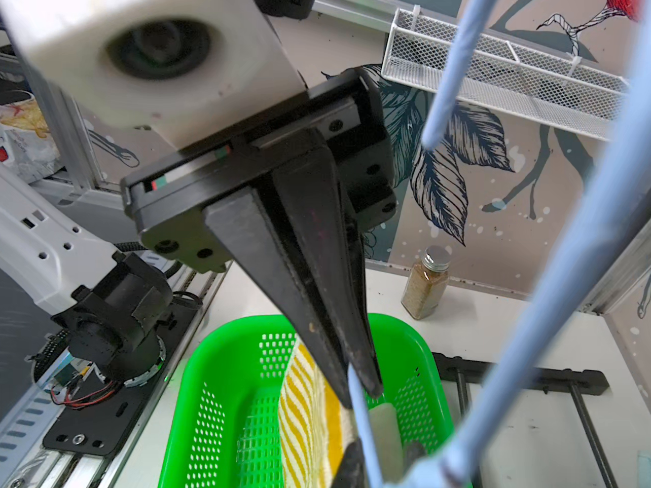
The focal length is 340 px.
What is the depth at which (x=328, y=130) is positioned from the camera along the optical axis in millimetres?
135

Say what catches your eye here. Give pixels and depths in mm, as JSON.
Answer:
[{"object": "spice jar", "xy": [423, 284], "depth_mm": 506}]

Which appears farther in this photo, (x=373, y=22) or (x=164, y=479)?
(x=373, y=22)

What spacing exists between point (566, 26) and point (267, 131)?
19.40 inches

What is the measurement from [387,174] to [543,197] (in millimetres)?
531

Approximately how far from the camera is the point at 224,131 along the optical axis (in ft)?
0.445

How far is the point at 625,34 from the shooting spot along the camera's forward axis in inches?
15.75

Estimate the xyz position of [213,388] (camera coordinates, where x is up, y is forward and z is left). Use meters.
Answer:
(-0.146, 0.383, 0.115)

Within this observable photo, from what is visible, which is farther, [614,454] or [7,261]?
[614,454]

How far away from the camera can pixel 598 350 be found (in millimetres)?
530

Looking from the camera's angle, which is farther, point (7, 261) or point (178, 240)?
point (7, 261)

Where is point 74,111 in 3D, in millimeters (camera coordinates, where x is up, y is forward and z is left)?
(197, 647, 396)

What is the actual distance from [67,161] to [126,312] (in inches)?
17.64

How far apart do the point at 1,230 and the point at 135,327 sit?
121 millimetres

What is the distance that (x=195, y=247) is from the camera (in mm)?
143

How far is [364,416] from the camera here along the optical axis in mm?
96

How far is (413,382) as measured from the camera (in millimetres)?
398

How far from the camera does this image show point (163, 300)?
0.398m
